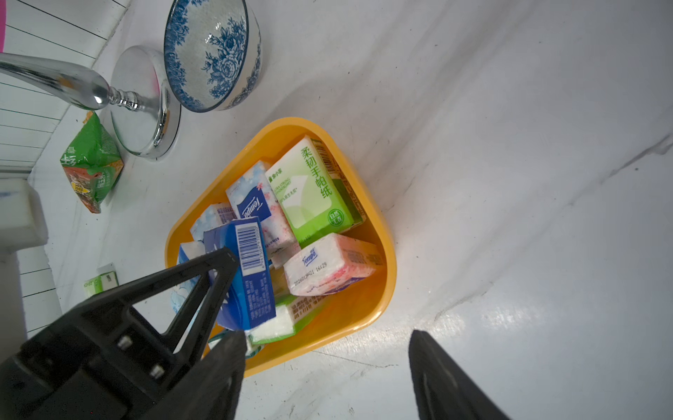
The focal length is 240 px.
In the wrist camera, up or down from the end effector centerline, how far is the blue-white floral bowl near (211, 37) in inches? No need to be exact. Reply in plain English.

In the end effector frame, the vertical misalignment between the approach axis and the blue-white floral bowl is 5in up.

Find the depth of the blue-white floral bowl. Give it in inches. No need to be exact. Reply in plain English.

By my estimate, the blue-white floral bowl is 10in from the camera.

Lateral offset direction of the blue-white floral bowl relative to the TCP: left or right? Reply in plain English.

In the photo, the blue-white floral bowl is found to the left of the gripper.

